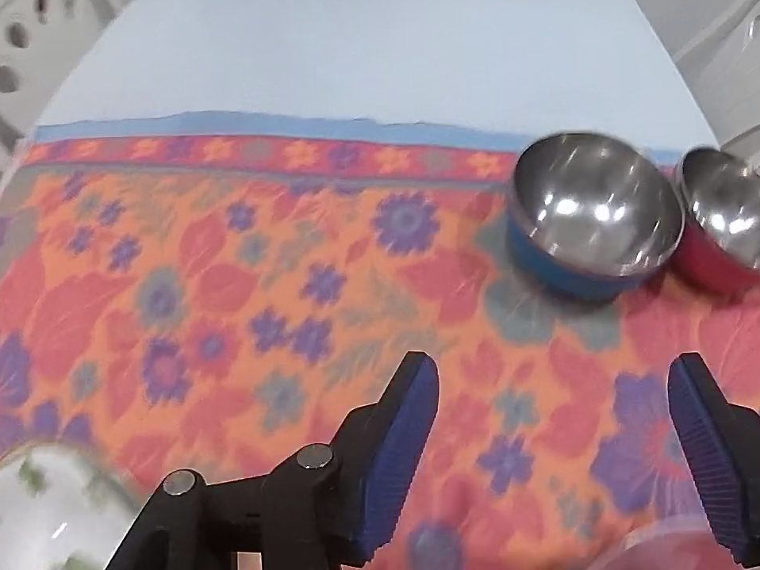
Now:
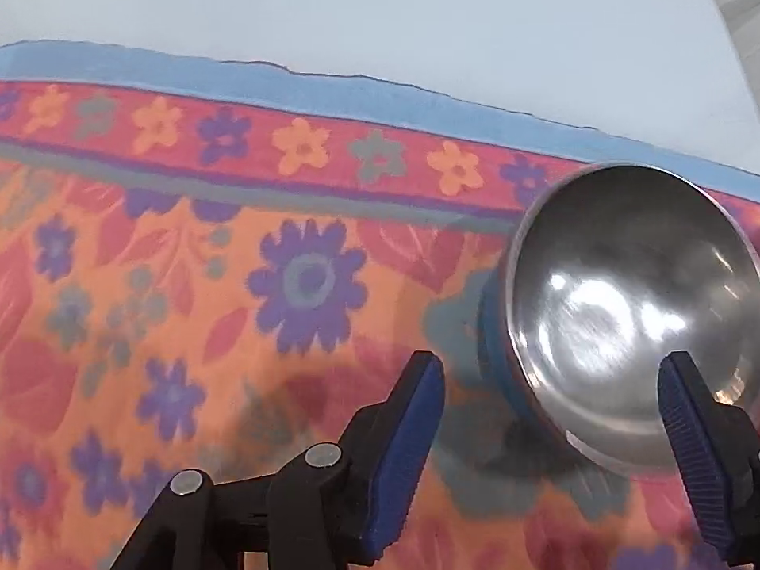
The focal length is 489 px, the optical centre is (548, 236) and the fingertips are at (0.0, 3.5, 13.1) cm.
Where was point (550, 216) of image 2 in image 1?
[527, 166]
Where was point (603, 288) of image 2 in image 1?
[571, 204]
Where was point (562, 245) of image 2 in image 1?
[541, 182]
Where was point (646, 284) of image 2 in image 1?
[595, 197]
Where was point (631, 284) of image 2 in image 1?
[586, 199]
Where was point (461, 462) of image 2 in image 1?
[502, 308]
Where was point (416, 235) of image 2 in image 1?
[465, 196]
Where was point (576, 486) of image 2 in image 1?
[580, 326]
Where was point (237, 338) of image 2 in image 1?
[366, 251]
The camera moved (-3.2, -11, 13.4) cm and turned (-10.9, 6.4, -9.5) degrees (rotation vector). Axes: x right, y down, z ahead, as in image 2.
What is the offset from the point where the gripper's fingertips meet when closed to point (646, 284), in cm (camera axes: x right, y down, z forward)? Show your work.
Match in image 1: (595, 197)
Lens distortion: small
Without the rotation = (595, 197) rotated by (10.9, -6.4, 9.5) degrees = (555, 106)
Shift in y = 106 - 284 = -178 px
Pixels from centre = 106 - 236 = -130 px
Depth = (focal length * move down - pixels from centre * move ahead) / shift = (489 * (-11) - (-130) * 13.4) / (-178) = (-5379 - (-1742)) / (-178) = -3637 / (-178) = 20.4 cm
Right of the camera = (x - centre x) * depth / focal length = (646 - 548) * 20.4 / 489 = 4.1 cm
Down from the camera = (y - centre y) * depth / focal length = (284 - 236) * 20.4 / 489 = 2.0 cm
From the fingertips = (right, down, depth) - fingertips = (4.1, 2.0, 20.4) - (0.0, 3.5, 13.1) = (4.1, -1.5, 7.3) cm
Would closing now pinch that exact spot? no
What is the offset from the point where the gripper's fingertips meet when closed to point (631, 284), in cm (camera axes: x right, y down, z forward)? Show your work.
Match in image 1: (586, 199)
Lens distortion: small
Without the rotation = (586, 199) rotated by (10.9, -6.4, 9.5) degrees = (545, 106)
Shift in y = 106 - 284 = -178 px
Pixels from centre = 106 - 236 = -130 px
Depth = (focal length * move down - pixels from centre * move ahead) / shift = (489 * (-11) - (-130) * 13.4) / (-178) = (-5379 - (-1742)) / (-178) = -3637 / (-178) = 20.4 cm
Right of the camera = (x - centre x) * depth / focal length = (631 - 548) * 20.4 / 489 = 3.5 cm
Down from the camera = (y - centre y) * depth / focal length = (284 - 236) * 20.4 / 489 = 2.0 cm
From the fingertips = (right, down, depth) - fingertips = (3.5, 2.0, 20.4) - (0.0, 3.5, 13.1) = (3.5, -1.5, 7.3) cm
Would closing now pinch that exact spot? no
